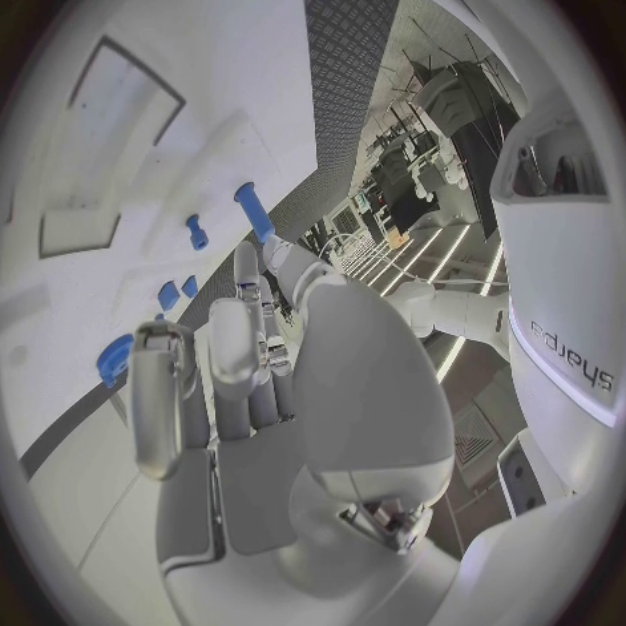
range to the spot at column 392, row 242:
349.8 cm
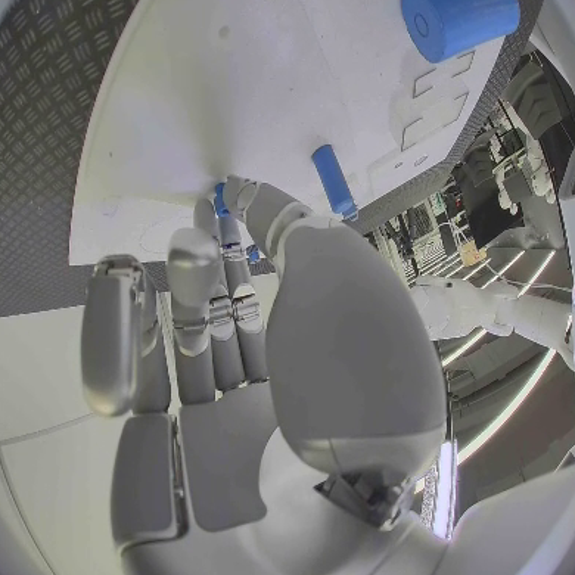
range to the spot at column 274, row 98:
7.7 cm
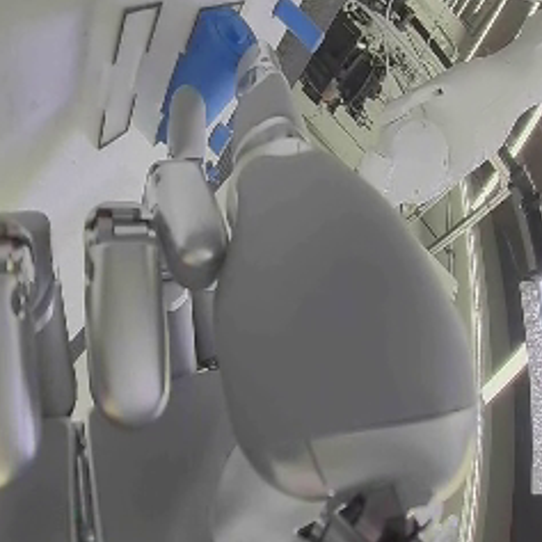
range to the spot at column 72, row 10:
6.5 cm
